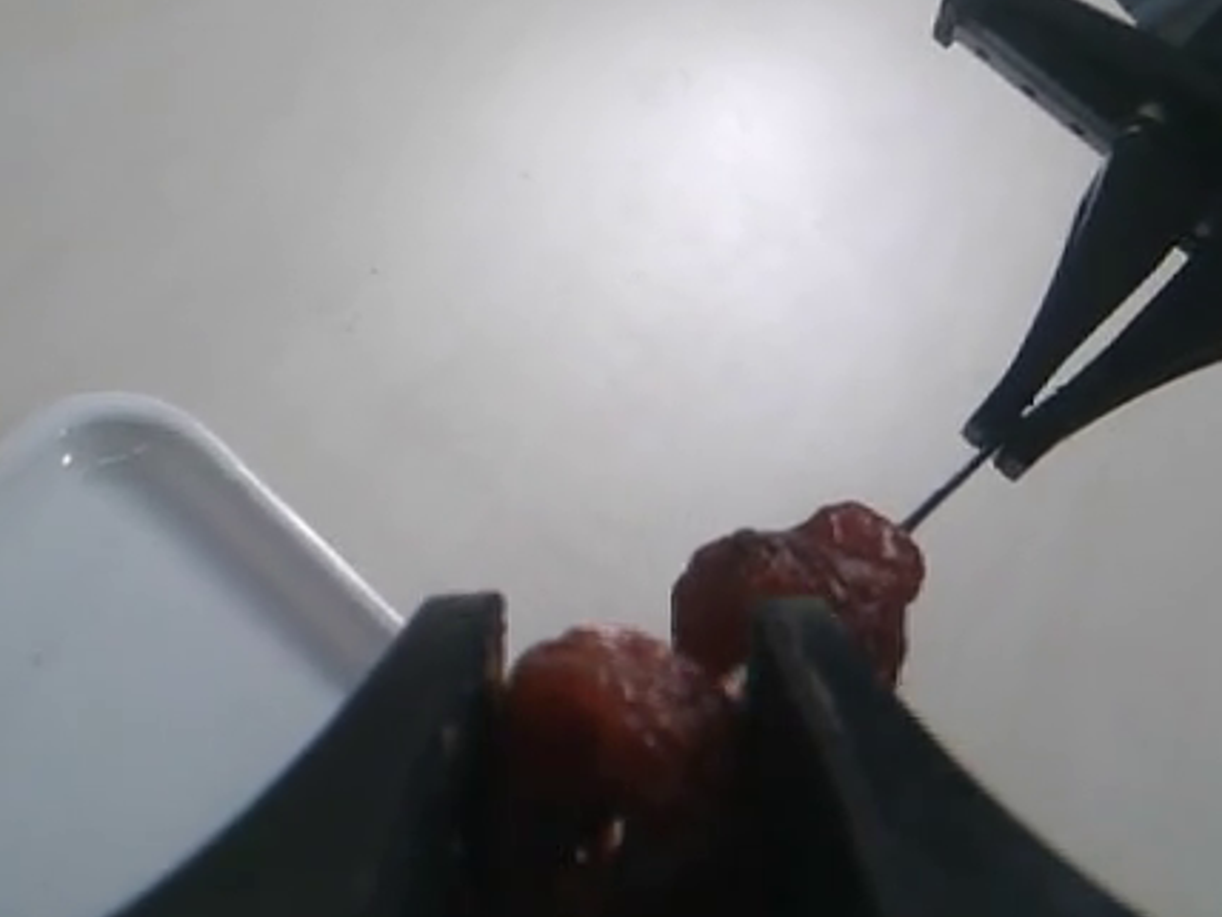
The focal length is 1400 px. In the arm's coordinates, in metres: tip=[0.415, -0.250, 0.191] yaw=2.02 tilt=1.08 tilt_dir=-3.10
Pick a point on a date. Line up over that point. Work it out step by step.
Date: pixel (618, 835)
Where the gripper would land: (639, 699)
Gap right in the image ≈ -0.007 m
Gap up in the image ≈ -0.014 m
Image right, in the arm's axes = (cos(yaw), sin(yaw)) = (cos(2.02), sin(2.02)) = (-0.434, 0.901)
Image up, in the arm's axes = (-sin(yaw), cos(yaw)) = (-0.901, -0.434)
Move = gap right * image right + gap up * image up = -0.007 * (-0.434, 0.901) + (-0.014) * (-0.901, -0.434) = (0.016, 0.000) m
New position = tip + move = (0.415, -0.250) + (0.016, 0.000) = (0.431, -0.250) m
Distance to move = sqrt(0.016^2 + 0.000^2) = 0.016 m
Lined up already (within 0.02 m)? 0.016 < 0.02, so yes
